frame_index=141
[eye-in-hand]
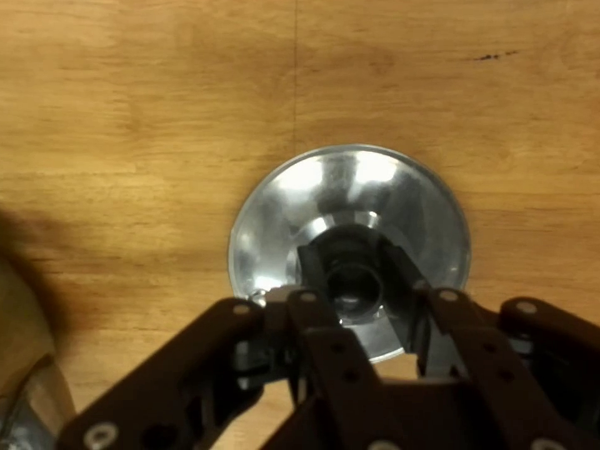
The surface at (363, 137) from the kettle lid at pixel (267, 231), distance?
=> The straight-line distance between the surface at (363, 137) and the kettle lid at pixel (267, 231) is 5.2 centimeters.
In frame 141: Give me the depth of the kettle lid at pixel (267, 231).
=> The distance from the camera to the kettle lid at pixel (267, 231) comes out to 18.2 centimeters.
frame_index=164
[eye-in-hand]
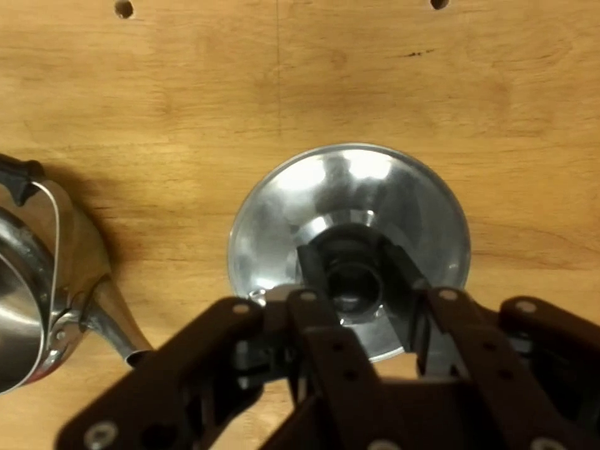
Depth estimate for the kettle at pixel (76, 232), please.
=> Looking through the camera, the kettle at pixel (76, 232) is about 23.5 centimeters away.
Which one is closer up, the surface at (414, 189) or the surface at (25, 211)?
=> From the camera's viewpoint, the closer of the surface at (414, 189) and the surface at (25, 211) is the surface at (414, 189).
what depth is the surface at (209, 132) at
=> The surface at (209, 132) lies at roughly 25.6 centimeters from the camera.
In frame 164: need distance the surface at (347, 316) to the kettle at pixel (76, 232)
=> As the crow flies, the surface at (347, 316) to the kettle at pixel (76, 232) is 15.4 centimeters.
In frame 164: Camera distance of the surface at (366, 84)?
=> Seen from the camera, the surface at (366, 84) lies at a depth of 24.5 centimeters.
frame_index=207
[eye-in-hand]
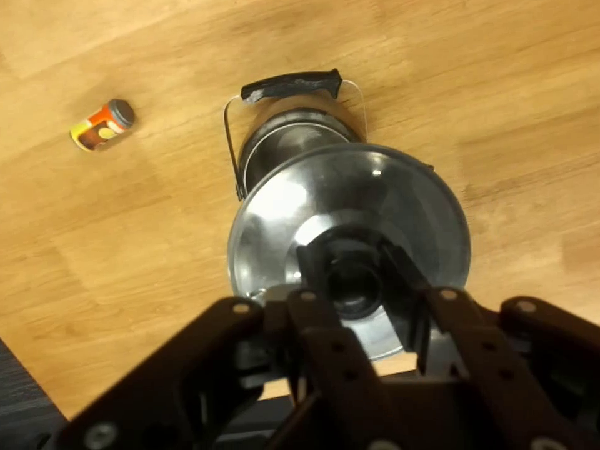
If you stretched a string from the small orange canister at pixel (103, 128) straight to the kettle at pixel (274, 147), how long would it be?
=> The distance from the small orange canister at pixel (103, 128) to the kettle at pixel (274, 147) is 16.2 centimeters.
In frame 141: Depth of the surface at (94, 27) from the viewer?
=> The estimated depth of the surface at (94, 27) from the camera is 16.5 centimeters.
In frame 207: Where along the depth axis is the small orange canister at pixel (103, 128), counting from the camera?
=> From the lens, the small orange canister at pixel (103, 128) is about 39.8 centimeters away.
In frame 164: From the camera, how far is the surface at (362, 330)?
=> Relative to the camera, the surface at (362, 330) sits at a depth of 19.0 centimeters.
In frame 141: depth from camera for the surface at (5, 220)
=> The distance from the camera to the surface at (5, 220) is 18.8 centimeters.
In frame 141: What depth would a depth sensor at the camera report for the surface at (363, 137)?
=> Judging by eye, the surface at (363, 137) is 17.9 centimeters from the camera.
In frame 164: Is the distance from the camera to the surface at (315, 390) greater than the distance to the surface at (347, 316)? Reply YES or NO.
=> NO.
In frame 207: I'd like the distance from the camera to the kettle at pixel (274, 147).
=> The picture puts the kettle at pixel (274, 147) at a depth of 35.5 centimeters.
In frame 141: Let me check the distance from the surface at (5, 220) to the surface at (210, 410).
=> Measured point to point, the surface at (5, 220) and the surface at (210, 410) are 14.2 centimeters apart.
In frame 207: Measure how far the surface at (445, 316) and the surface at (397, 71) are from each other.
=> In the real scene, the surface at (445, 316) and the surface at (397, 71) are separated by 32.1 centimeters, point to point.
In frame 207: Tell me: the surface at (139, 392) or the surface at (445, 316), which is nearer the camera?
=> Comparing the surface at (139, 392) with the surface at (445, 316), the nearer to the camera is the surface at (139, 392).
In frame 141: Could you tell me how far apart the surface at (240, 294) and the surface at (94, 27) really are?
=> Straight-line distance, the surface at (240, 294) to the surface at (94, 27): 11.7 centimeters.
